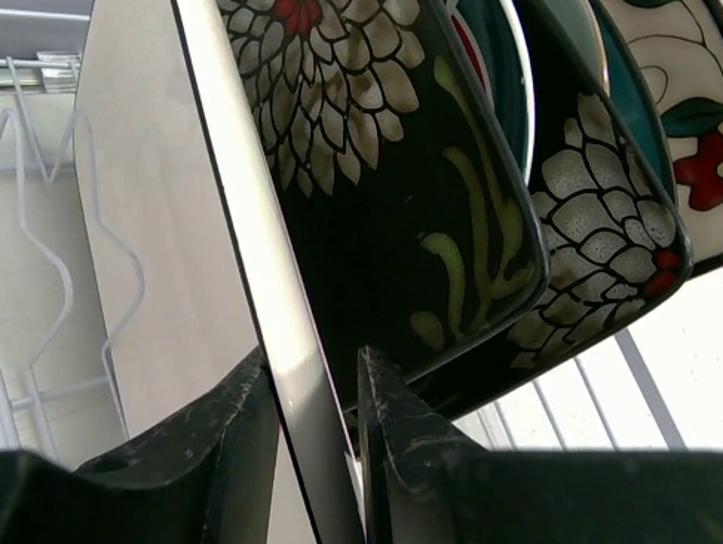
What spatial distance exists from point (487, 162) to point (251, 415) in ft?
0.30

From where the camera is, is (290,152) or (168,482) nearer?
(168,482)

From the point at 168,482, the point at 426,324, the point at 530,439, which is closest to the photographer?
the point at 168,482

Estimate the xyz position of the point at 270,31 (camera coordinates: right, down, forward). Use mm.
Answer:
(-36, -94, 230)

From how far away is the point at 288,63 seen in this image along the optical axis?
0.23m

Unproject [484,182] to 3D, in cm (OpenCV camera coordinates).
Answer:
(3.3, -2.4, 15.8)

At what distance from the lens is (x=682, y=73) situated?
0.29 metres

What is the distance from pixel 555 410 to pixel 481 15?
0.33m

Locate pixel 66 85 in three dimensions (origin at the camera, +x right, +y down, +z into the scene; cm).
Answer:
(-15.6, -9.9, 30.4)

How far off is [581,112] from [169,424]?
17.2 centimetres

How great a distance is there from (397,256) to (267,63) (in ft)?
0.33

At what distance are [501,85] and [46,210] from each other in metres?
0.22

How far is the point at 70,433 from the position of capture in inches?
9.72

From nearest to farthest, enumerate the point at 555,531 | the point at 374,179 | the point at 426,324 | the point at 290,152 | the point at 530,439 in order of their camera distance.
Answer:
the point at 555,531 < the point at 426,324 < the point at 374,179 < the point at 290,152 < the point at 530,439

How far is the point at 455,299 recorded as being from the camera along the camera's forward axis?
0.17 m

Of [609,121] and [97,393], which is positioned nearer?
[609,121]

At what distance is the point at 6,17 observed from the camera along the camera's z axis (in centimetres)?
27.8

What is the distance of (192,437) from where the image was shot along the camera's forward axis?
0.08m

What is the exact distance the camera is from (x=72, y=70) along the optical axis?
1.014 feet

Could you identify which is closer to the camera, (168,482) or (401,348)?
(168,482)

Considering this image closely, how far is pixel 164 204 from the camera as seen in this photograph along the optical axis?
0.649 ft

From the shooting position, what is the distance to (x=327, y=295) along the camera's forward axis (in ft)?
0.71

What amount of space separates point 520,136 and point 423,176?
0.130 feet
